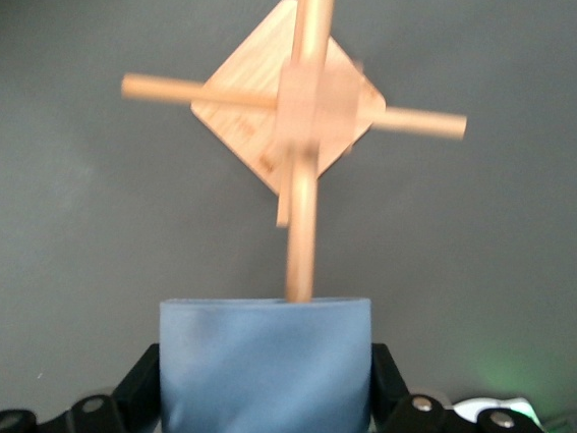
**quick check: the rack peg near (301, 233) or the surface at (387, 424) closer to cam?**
surface at (387, 424)

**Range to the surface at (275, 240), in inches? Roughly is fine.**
19

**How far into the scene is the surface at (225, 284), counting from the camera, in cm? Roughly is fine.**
50

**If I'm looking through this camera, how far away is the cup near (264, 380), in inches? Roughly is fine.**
4

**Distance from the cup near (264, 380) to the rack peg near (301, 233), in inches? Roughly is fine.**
2

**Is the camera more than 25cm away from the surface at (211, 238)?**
Yes.

